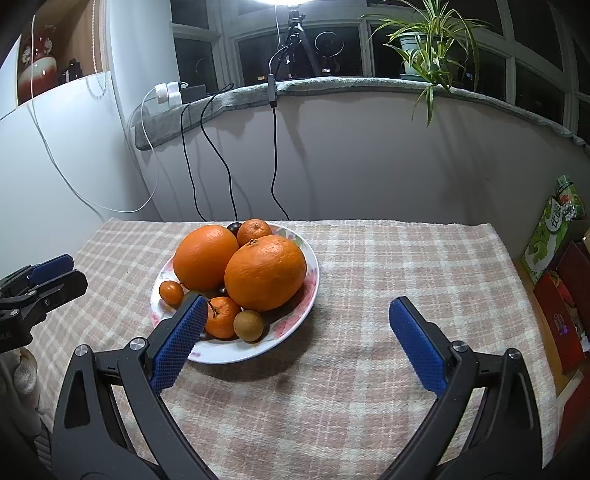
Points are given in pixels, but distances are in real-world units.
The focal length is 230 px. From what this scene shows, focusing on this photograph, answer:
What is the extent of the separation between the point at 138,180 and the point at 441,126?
0.782 metres

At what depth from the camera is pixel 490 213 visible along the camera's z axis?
0.412 meters

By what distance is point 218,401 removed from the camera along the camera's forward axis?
140 mm

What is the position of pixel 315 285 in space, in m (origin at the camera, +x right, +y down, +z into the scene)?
(0.016, 0.044, 0.190)

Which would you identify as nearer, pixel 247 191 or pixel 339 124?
pixel 339 124

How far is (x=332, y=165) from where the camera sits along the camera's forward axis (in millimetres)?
446

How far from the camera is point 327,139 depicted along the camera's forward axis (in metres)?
0.413

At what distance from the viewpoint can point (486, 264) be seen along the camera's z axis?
0.680 ft

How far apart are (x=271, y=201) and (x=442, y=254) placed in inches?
15.44

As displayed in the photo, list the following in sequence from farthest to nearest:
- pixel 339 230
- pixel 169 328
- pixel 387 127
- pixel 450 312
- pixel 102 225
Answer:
pixel 102 225, pixel 387 127, pixel 339 230, pixel 450 312, pixel 169 328

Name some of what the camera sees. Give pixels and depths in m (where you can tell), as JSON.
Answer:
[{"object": "checked tablecloth", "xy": [406, 266], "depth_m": 0.234}, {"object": "green packet", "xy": [553, 229]}, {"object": "flowered white plate", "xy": [280, 332], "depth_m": 0.162}]

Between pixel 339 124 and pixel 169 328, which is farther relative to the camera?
pixel 339 124

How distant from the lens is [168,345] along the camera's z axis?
0.068 meters

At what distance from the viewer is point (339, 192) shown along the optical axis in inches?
18.96

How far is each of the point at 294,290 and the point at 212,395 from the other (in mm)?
117

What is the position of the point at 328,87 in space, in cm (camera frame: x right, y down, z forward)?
(5.7, -26.2, 34.5)

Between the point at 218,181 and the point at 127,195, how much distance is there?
29.2 centimetres

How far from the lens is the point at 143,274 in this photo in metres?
0.272
